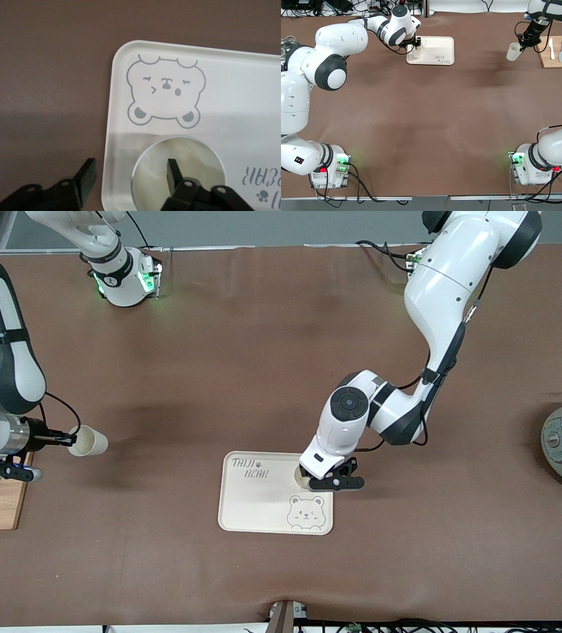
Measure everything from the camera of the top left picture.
<question>What left/right and up/down correction puts the tray at 245,88 dead ahead of the jaws, in metres? Digits only. Use signs: + is right and down.</question>
<answer>[0.152, -0.082]</answer>
<question>Is the gripper lined up with the cup at 149,175 to within 0.02 m?</question>
<answer>No</answer>
<question>What's the remaining forward stroke to the tray at 245,88, in metres? Digits only.</question>
<answer>0.073</answer>
<question>If the hand keeps moving straight where it points, how far until the fingertips are level with the cup at 149,175, in metres? Digits only.</question>
<answer>0.040</answer>
